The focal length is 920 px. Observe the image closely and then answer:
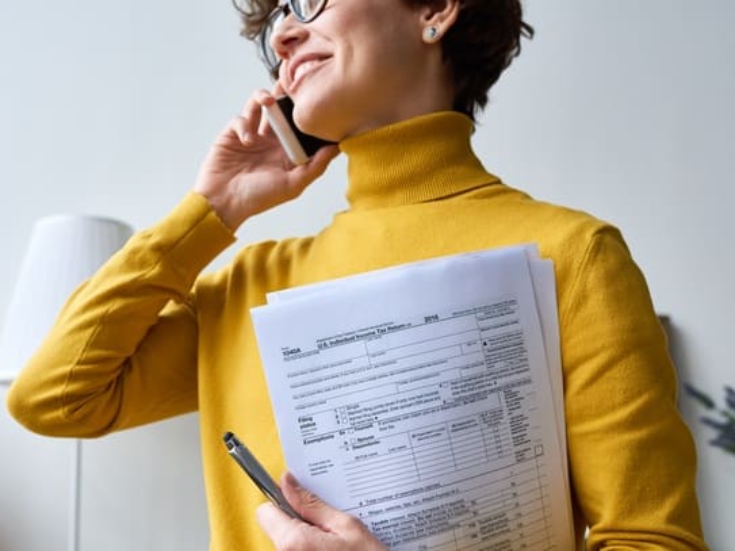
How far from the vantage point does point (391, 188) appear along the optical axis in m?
0.95

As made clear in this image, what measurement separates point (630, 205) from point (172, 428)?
1.02 meters

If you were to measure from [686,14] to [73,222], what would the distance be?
4.27 ft

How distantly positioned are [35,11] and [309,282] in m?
1.58

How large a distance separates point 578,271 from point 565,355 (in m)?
0.07

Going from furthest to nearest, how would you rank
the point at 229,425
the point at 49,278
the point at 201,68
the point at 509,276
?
1. the point at 201,68
2. the point at 49,278
3. the point at 229,425
4. the point at 509,276

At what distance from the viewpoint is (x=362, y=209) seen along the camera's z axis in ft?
3.19

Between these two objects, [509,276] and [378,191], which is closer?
[509,276]

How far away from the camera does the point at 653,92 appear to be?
1895 mm

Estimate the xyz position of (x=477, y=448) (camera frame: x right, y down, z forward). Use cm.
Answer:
(8, 13, 70)

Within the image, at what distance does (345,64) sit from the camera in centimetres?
92

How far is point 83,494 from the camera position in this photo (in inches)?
73.1

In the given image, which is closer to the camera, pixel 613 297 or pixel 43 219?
pixel 613 297

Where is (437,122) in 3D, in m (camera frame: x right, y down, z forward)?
(0.07, -0.16, 0.95)

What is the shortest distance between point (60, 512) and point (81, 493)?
3.9 inches

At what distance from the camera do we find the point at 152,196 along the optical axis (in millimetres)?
2032

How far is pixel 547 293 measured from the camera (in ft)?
2.47

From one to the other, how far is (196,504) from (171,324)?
0.95 metres

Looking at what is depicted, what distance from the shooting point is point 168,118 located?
207cm

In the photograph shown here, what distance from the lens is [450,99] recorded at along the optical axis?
1.03m

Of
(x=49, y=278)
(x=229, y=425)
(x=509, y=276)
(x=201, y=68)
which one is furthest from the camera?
(x=201, y=68)

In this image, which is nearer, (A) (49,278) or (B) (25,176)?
(A) (49,278)

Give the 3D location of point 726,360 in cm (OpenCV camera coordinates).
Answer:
(69, 16, 180)
